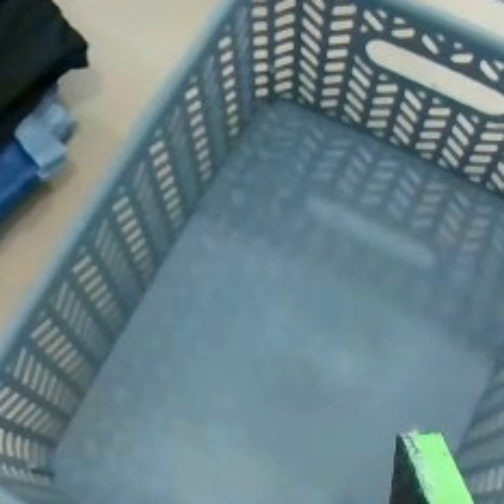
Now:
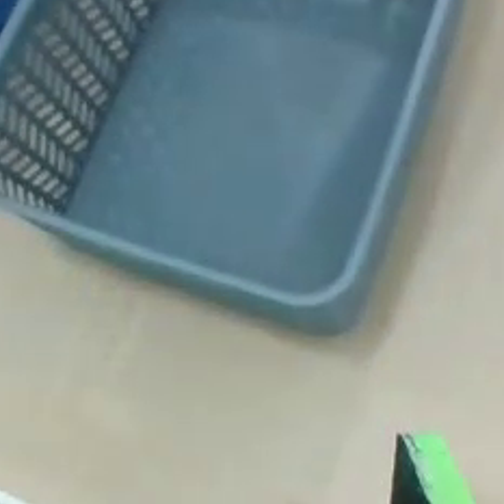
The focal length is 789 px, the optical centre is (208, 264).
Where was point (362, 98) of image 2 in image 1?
[410, 380]
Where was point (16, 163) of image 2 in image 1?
[21, 413]
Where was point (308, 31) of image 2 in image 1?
[361, 285]
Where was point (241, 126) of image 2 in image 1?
[273, 388]
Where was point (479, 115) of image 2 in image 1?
out of view
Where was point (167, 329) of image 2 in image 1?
out of view
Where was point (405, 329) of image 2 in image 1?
out of view
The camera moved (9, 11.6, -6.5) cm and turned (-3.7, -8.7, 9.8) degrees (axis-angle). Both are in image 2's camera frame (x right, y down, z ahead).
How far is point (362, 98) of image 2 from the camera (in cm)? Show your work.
Match in image 1: (410, 380)
Lens distortion: too large to triangulate
Depth ≈ 47.8 cm
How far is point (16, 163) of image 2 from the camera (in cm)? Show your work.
Match in image 1: (21, 413)
Lens distortion: too large to triangulate
Depth ≈ 44.7 cm
